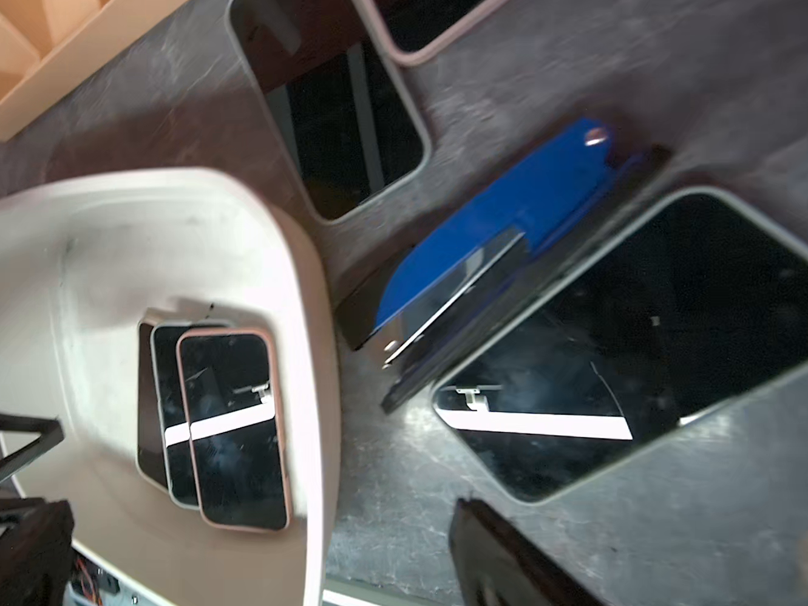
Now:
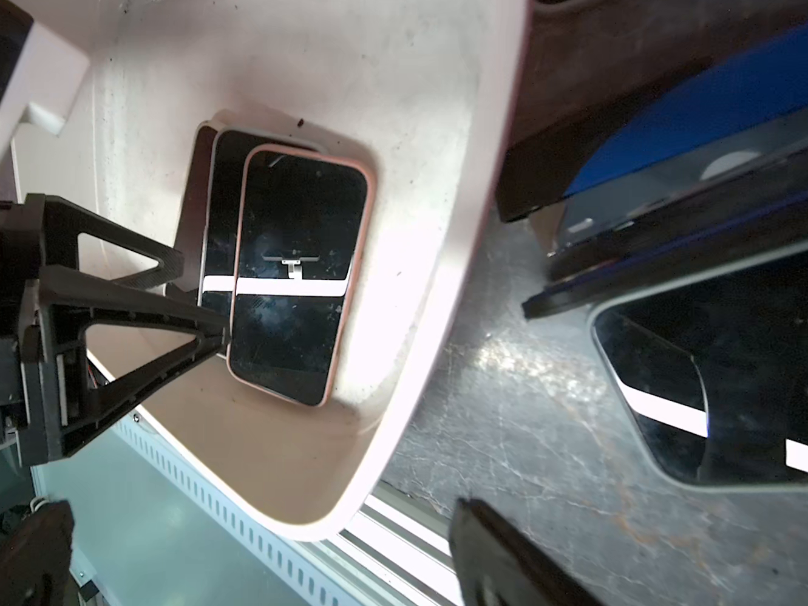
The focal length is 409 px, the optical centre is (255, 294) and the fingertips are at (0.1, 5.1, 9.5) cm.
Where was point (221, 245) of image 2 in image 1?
[173, 411]
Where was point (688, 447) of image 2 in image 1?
[520, 474]
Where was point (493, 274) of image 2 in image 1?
[367, 383]
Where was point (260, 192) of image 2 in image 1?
[194, 366]
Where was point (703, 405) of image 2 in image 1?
[512, 441]
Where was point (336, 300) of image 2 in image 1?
[271, 432]
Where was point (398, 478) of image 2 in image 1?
[367, 573]
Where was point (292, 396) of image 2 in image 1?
[262, 526]
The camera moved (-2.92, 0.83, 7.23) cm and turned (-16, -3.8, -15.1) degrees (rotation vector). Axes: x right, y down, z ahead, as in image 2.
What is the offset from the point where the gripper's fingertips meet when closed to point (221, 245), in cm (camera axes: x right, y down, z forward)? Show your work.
Same point in image 1: (173, 411)
Lens distortion: small, but non-square pixels can throw off triangulation
Estimated depth ≈ 26.9 cm
Right of the camera ≈ -2.2 cm
Down from the camera ≈ -3.0 cm
From the fingertips = (right, down, depth) - fingertips = (-2.2, -3.0, 26.9) - (0.1, 5.1, 9.5) = (-2.3, -8.1, 17.4) cm
Between the fingers? no
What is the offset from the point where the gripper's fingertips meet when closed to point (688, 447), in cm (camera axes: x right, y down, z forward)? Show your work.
Same point in image 1: (520, 474)
Lens distortion: small
Without the rotation = (520, 474) rotated by (16, 3.8, 15.1) degrees = (492, 416)
Disparity in x = 492 - 688 = -196 px
Pixels from centre = 492 - 255 = 237 px
Depth = (focal length * move right - pixels from centre * move ahead) / disparity = (409 * (-2.92) - 237 * 7.23) / (-196) = (-1194.28 - 1713.51) / (-196) = -2907.79 / (-196) = 14.8 cm
Right of the camera ≈ 15.8 cm
Down from the camera ≈ 5.2 cm
From the fingertips = (right, down, depth) - fingertips = (15.8, 5.2, 14.8) - (0.1, 5.1, 9.5) = (15.7, 0.1, 5.3) cm
Between the fingers? no
